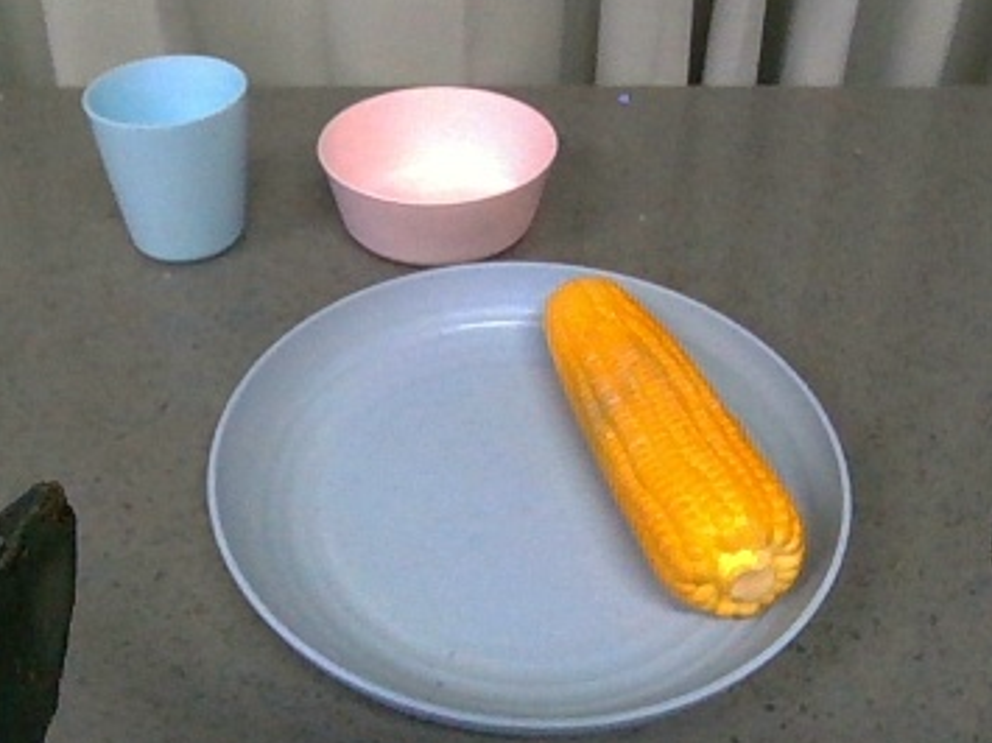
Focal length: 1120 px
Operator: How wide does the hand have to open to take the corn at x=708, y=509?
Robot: Maybe 4.8 cm.
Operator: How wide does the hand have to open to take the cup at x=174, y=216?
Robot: Maybe 6.5 cm.
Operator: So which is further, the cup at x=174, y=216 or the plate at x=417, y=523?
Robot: The farther one is the cup.
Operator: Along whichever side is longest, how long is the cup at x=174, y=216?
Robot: About 10.3 cm.
